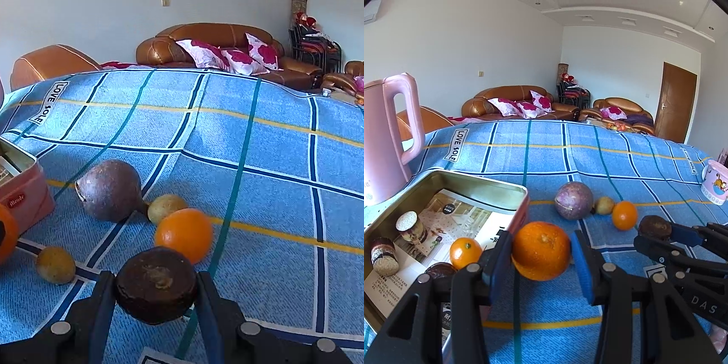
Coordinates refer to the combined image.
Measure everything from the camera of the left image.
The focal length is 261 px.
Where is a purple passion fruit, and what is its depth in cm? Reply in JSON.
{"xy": [110, 190], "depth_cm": 17.8}
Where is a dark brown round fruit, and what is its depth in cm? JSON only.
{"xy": [156, 286], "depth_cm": 10.4}
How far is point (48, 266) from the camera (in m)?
0.153
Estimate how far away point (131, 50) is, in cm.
218.0
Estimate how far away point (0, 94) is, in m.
0.315
